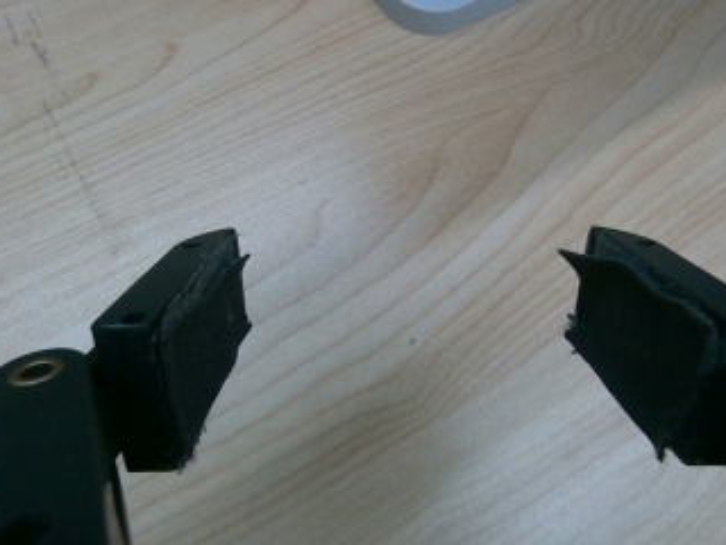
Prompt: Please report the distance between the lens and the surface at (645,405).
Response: Approximately 8.4 centimetres

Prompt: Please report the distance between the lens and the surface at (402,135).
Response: Approximately 19.4 centimetres

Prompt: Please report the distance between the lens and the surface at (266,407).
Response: Approximately 15.4 centimetres

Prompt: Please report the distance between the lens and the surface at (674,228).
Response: Approximately 18.3 centimetres

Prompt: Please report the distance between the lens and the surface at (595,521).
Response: Approximately 14.5 centimetres

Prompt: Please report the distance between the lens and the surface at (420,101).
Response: Approximately 20.0 centimetres

